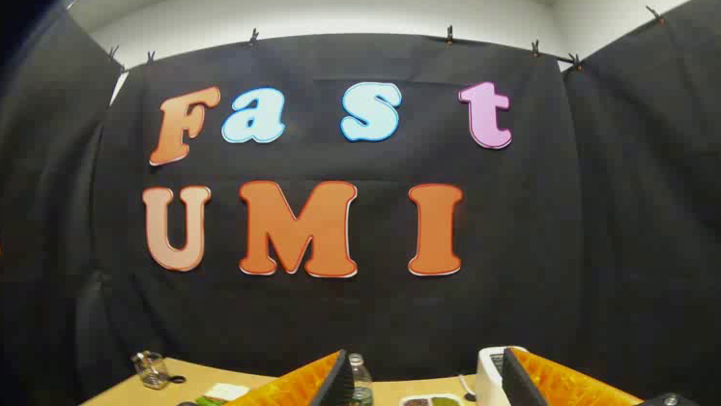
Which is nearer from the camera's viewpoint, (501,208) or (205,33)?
(501,208)

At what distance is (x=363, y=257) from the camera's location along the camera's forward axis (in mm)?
901

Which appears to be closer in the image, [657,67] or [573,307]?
[657,67]

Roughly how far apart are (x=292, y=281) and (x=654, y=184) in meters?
1.12

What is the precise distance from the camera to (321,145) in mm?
926

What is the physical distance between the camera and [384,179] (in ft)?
3.05

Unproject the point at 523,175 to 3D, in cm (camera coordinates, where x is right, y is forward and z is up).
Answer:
(54.8, 94.8, 11.4)

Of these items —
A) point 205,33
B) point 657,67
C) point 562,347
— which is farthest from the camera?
point 205,33

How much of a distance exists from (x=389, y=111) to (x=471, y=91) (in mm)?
319

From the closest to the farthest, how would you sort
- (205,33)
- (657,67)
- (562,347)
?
(657,67), (562,347), (205,33)

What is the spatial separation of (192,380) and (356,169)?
35.26 inches

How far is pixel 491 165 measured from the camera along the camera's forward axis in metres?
0.95

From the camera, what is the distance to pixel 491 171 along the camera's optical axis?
0.95 m

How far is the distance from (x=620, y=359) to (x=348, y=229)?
3.208 feet

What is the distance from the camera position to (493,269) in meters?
0.91

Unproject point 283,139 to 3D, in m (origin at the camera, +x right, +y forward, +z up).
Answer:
(-0.243, 0.926, 0.220)

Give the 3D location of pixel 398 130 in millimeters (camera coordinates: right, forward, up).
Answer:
(114, 955, 260)

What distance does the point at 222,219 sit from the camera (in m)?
0.89

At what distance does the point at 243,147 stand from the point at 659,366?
1448 mm

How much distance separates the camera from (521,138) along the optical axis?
0.97 m

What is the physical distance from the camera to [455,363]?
85.6 cm

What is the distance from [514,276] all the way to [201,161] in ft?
3.63
